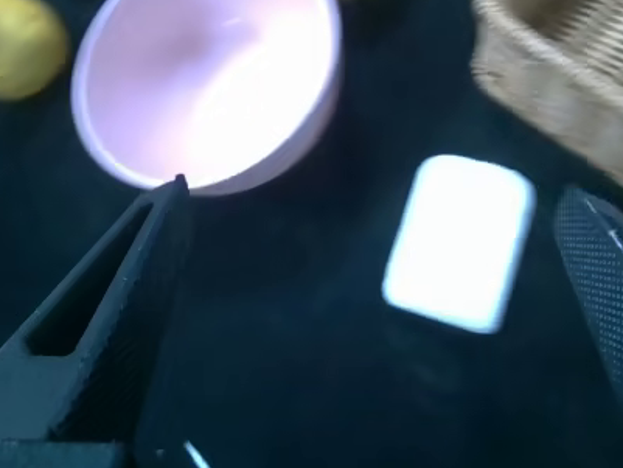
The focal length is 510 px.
Need the farther of the bar near column 465, row 243 and point column 232, row 317 from the camera.
point column 232, row 317

From where this photo was taken, how far away is point column 89, row 76, in centimetres? Just the number.
28.7

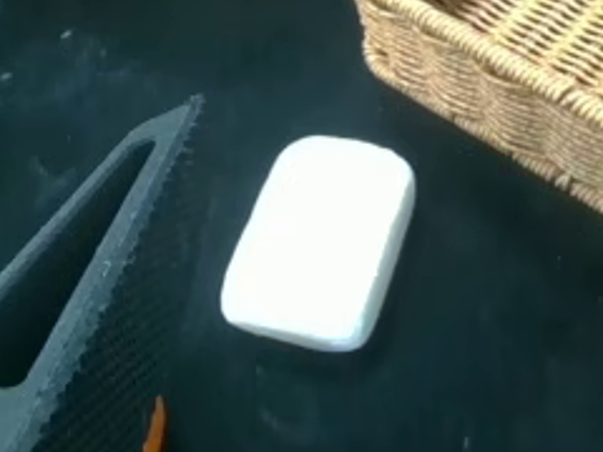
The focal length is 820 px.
Need the farther of point column 89, row 53 and point column 247, row 202 from the camera.
point column 89, row 53

From where this photo was taken, how far away is the bar near column 322, row 239, in centimetres? Just the number.
32.8

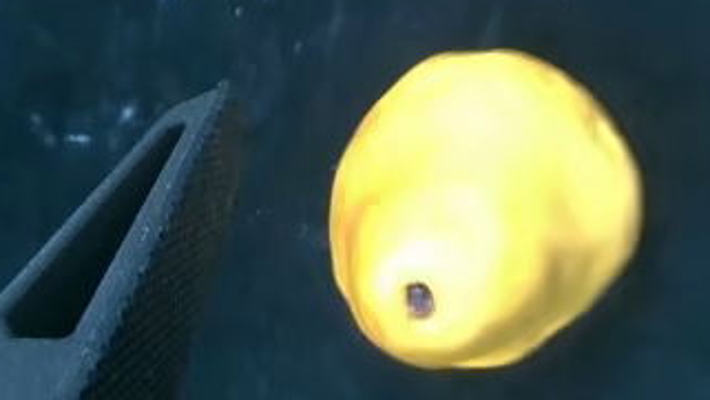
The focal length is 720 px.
Need the farther of the yellow pear near column 485, row 208 and point column 78, row 348 from the camera.
yellow pear near column 485, row 208

From where this photo was taken, how far away is point column 496, row 241, in centimetres? Just the number.
12.3

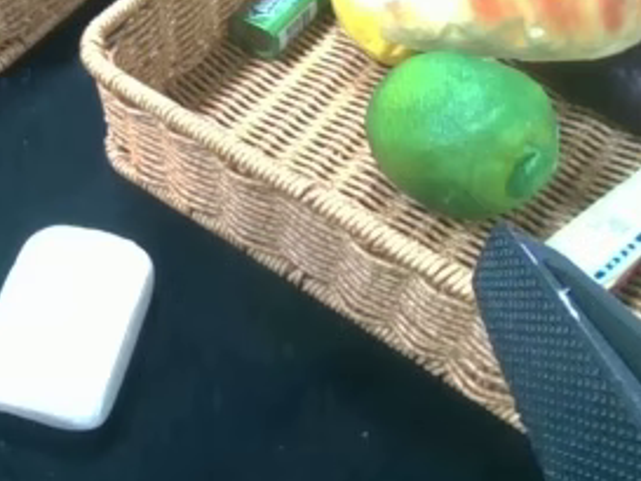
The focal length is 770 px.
Need the farther of the bar near column 66, row 322 and point column 271, row 111 from the camera.
point column 271, row 111

From where this photo was taken, how far away is point column 50, row 50, in centimetres? Just the number.
41.8

